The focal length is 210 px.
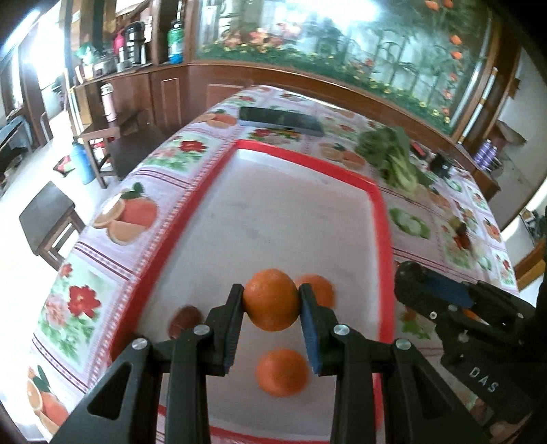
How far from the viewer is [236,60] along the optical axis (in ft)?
2.90

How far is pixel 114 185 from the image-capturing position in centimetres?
117.0

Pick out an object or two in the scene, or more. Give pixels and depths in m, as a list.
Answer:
- orange [271,300]: 0.102 m
- red tray [218,178]: 0.236 m

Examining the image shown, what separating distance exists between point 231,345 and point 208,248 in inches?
4.90

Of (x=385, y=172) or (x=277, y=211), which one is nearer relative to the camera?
(x=277, y=211)

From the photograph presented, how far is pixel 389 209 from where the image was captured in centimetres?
27.4

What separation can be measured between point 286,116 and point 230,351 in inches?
16.35

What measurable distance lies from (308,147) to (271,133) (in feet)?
0.23

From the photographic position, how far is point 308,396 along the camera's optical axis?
0.13 meters

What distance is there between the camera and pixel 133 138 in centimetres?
76.4

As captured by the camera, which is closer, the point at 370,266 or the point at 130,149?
the point at 370,266

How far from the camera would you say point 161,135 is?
0.80 meters

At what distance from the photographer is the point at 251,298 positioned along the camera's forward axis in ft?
0.34

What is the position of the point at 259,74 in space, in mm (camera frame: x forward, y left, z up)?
(915, 58, 893)

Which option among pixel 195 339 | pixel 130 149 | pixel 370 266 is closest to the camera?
pixel 195 339

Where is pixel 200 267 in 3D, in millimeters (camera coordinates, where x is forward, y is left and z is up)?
(178, 62, -29)

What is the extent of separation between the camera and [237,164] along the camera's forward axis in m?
0.26

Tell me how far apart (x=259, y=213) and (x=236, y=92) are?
1.16 meters
